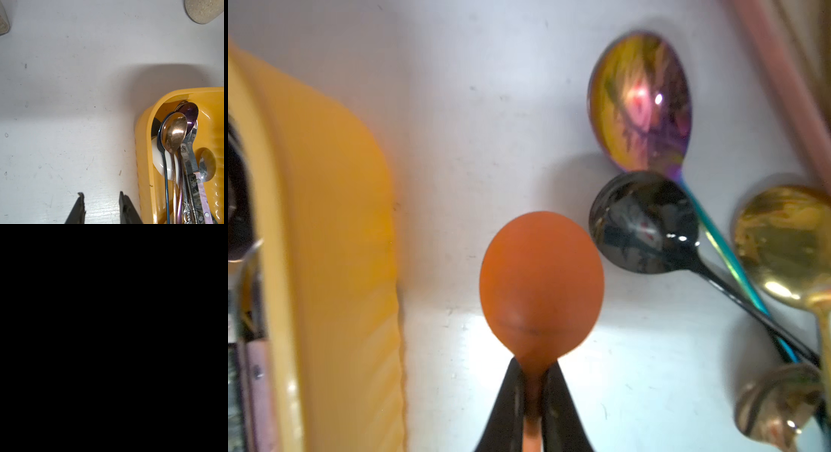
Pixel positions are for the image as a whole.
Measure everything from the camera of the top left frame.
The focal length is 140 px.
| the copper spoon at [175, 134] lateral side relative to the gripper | right |
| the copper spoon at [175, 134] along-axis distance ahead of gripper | 10.4 cm |
